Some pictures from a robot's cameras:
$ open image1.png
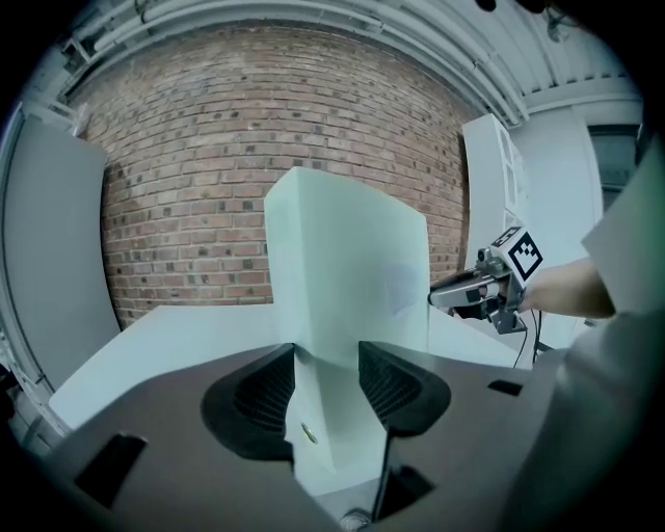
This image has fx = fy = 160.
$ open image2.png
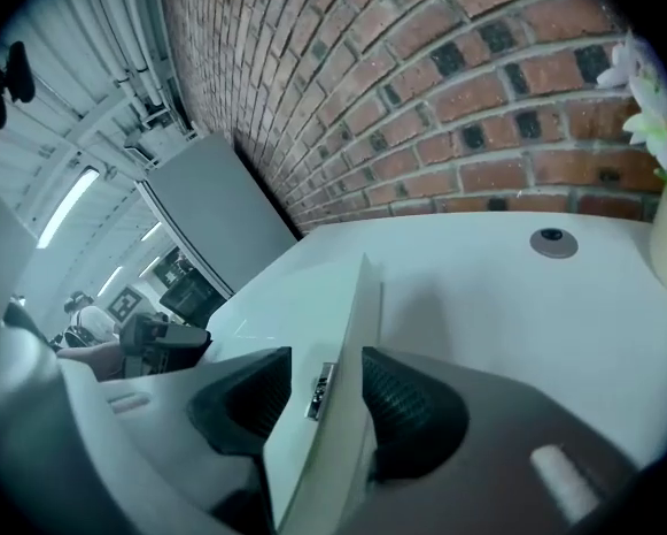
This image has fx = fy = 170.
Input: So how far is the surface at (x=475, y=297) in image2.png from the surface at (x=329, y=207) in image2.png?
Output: Approx. 57.0cm
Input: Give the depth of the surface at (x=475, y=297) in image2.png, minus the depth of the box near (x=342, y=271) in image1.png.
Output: 5.0cm
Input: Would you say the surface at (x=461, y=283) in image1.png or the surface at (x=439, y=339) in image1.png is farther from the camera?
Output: The surface at (x=439, y=339) in image1.png
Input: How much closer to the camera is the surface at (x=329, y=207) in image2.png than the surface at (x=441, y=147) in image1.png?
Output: 11.6cm
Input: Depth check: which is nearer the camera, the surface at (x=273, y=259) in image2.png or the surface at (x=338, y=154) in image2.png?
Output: The surface at (x=338, y=154) in image2.png
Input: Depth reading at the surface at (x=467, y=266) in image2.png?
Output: Approx. 18.4cm
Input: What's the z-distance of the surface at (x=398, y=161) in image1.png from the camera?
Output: Approx. 69.4cm
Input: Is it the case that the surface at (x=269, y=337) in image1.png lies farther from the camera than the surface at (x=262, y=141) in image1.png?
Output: No
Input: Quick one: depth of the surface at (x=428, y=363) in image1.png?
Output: Approx. 5.5cm
